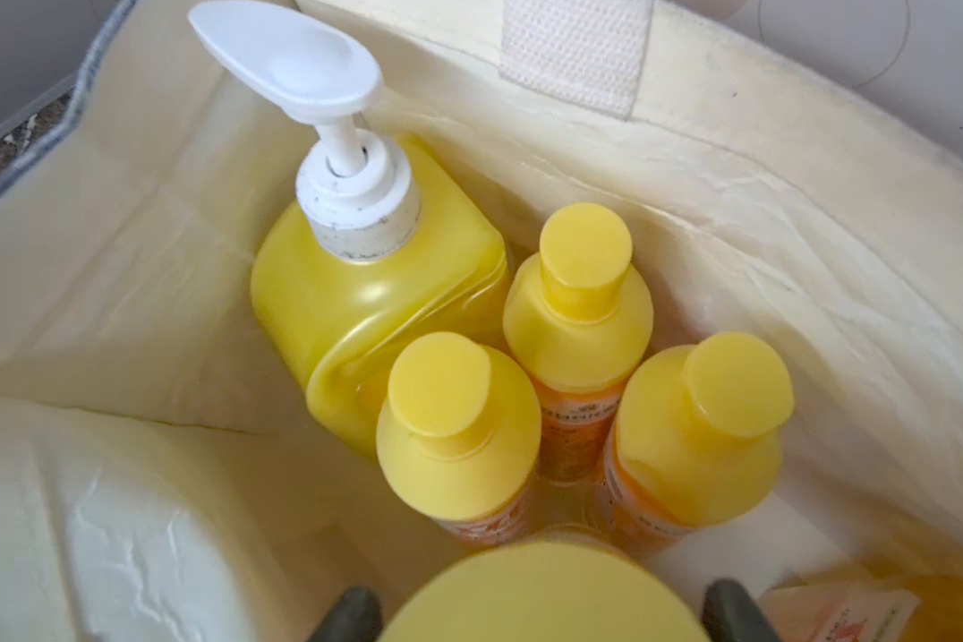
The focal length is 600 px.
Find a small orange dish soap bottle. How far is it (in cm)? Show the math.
Location: (576, 316)
Endpoints: (517, 358), (653, 323)
Apparent size = √((653 - 517)² + (358 - 323)²) = 140 px
Physical size ≈ 4.8 cm
Depth = focal length · physical size / apparent size = 600 · 4.8 / 140 = 20.6 cm
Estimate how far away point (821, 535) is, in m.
0.303
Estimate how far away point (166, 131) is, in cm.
16.1
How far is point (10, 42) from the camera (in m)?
0.525
